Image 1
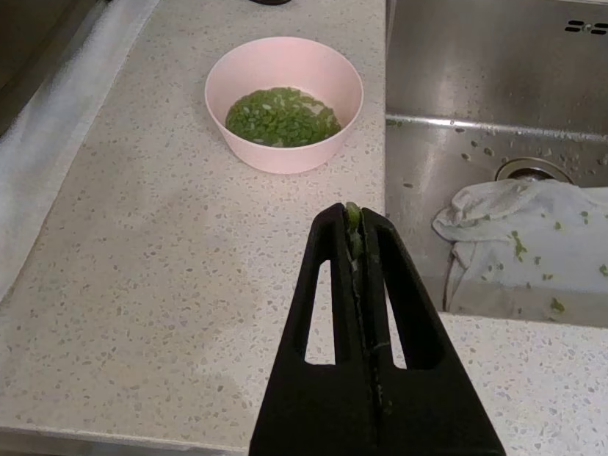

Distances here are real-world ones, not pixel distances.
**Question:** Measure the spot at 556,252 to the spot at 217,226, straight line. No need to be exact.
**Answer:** ~16 in

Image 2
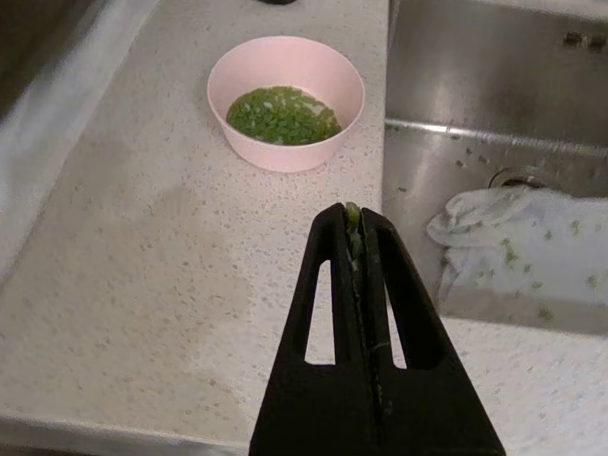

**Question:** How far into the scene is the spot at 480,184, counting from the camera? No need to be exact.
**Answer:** ~24 in

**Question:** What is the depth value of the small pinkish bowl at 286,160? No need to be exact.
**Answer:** ~13 in

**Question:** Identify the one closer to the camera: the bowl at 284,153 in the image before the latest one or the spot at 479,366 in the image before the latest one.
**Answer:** The spot at 479,366 in the image before the latest one

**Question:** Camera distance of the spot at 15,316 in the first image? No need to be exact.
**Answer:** ~12 in

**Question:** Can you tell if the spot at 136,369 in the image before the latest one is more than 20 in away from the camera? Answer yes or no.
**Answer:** No

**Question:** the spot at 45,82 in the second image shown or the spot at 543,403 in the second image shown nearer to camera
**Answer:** The spot at 543,403 in the second image shown

